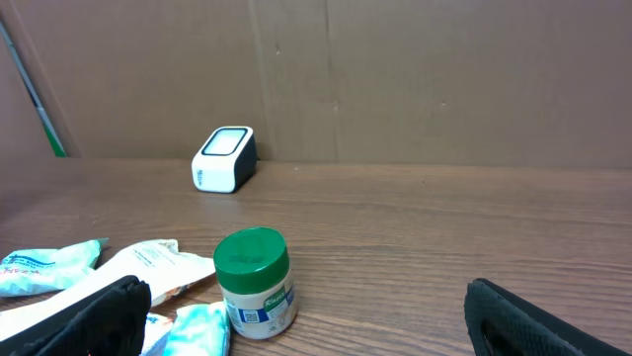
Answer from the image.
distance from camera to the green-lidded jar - 276 mm.
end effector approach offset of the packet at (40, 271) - 227 mm.
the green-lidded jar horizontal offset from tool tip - 54 mm to the left.
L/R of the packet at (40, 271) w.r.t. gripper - Left.
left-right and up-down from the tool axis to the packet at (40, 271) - 330 mm to the left; 192 mm down.
